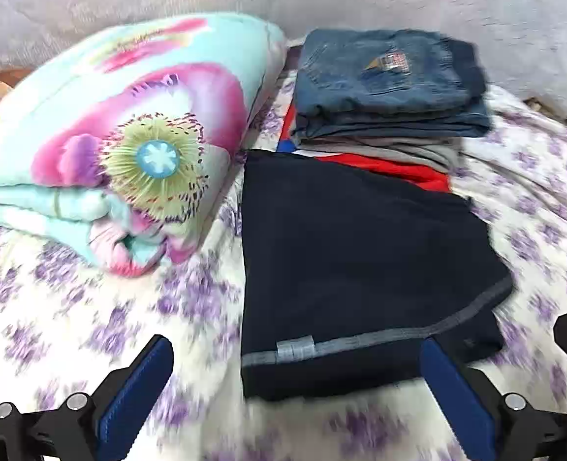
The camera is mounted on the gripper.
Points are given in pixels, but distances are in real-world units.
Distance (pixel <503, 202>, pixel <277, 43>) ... 424mm
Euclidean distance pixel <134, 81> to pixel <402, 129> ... 276mm
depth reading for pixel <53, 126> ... 213mm
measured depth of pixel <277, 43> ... 428mm
